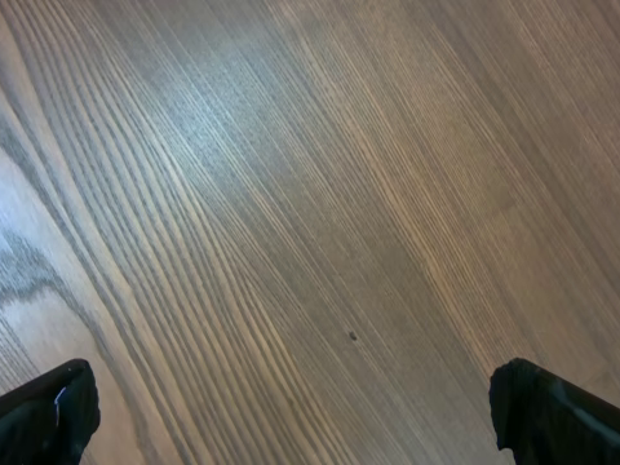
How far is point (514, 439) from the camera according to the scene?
0.091 meters

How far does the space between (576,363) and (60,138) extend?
0.439 meters

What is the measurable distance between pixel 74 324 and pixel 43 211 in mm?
82

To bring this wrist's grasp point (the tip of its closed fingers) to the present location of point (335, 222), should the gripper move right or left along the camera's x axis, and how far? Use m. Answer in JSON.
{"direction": "right", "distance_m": 0.022}

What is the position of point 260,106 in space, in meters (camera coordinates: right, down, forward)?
(-0.038, -0.096, 0.318)

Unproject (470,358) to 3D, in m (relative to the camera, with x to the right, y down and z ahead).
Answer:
(0.127, 0.100, 0.333)

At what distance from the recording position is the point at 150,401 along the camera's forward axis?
0.947 feet

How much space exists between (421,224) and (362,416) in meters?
0.154

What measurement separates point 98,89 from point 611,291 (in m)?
0.443

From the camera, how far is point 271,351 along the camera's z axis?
1.003 ft

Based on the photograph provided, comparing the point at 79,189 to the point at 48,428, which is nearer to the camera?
the point at 48,428

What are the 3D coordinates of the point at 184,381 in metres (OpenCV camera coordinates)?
(-0.089, 0.105, 0.294)

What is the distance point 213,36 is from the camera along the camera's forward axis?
0.316m

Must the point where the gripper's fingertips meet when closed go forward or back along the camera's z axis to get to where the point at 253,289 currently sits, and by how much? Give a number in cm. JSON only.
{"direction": "forward", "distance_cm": 21.2}

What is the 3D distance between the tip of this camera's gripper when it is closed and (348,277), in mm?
227

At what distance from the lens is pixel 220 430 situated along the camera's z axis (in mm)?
295

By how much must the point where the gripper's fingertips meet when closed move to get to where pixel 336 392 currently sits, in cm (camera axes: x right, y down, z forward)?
(2.2, 8.5, 21.7)

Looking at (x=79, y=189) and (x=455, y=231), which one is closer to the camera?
(x=79, y=189)

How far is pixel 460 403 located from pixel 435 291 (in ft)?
0.295

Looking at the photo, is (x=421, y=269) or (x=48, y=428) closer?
(x=48, y=428)

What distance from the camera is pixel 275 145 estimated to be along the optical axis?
31.8 cm

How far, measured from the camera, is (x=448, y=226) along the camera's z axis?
33.8 centimetres

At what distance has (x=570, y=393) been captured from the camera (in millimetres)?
76

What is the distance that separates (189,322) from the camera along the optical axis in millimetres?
297

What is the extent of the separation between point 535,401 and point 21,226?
1.040 feet

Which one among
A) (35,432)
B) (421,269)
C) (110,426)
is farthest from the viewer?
(421,269)

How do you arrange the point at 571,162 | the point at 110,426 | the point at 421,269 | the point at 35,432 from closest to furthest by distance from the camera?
the point at 35,432
the point at 110,426
the point at 421,269
the point at 571,162
